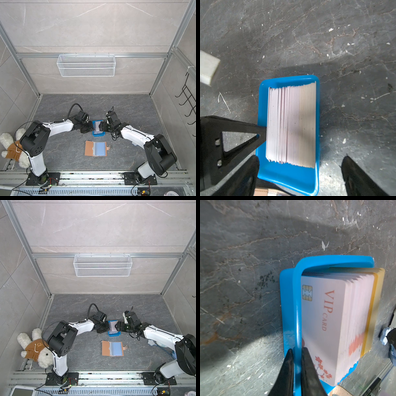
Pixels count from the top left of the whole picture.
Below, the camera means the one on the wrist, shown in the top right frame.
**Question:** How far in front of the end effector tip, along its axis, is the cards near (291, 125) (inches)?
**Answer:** 1.5

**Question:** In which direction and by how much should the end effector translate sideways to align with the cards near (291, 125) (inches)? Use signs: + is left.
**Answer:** +0.5

